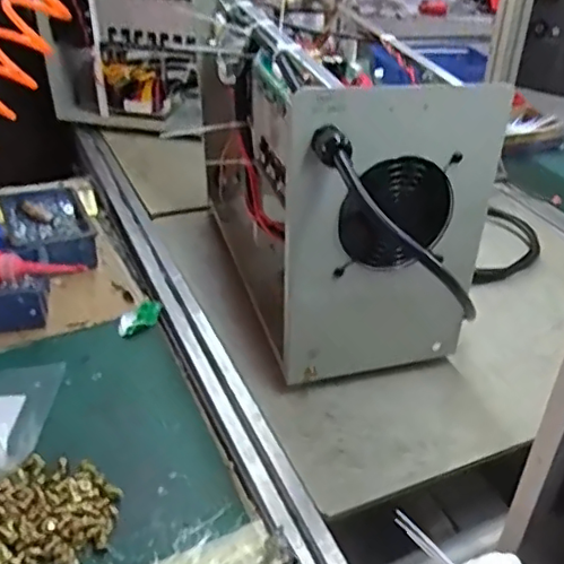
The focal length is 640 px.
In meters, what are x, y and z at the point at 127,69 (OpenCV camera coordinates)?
(-0.282, -0.393, 1.310)

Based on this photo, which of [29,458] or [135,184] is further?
[135,184]

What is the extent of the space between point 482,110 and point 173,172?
681 millimetres

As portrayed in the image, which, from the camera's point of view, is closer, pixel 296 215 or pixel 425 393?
pixel 296 215

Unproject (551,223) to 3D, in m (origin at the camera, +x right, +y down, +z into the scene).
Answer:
(0.459, -0.099, 1.049)

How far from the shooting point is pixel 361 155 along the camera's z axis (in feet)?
1.81

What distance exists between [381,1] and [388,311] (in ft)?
6.87

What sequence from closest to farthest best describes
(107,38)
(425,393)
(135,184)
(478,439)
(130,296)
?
(478,439) < (425,393) < (130,296) < (135,184) < (107,38)

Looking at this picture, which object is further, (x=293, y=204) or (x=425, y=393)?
(x=425, y=393)

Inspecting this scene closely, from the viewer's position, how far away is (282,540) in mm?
493

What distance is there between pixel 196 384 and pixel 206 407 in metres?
0.04

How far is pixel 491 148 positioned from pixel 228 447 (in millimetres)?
367

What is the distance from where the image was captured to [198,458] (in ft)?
1.91

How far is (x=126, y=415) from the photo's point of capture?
621 mm

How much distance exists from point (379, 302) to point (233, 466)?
12.03 inches

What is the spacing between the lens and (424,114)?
54.9 cm

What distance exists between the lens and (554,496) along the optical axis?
1.195ft

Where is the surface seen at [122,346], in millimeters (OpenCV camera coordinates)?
(-170, 74, 721)

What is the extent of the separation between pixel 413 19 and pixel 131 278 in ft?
6.51

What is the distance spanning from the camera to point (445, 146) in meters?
0.57

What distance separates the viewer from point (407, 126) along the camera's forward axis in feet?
1.80

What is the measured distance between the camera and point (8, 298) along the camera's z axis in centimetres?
71.0

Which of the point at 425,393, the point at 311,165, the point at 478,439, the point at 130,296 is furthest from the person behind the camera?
the point at 130,296
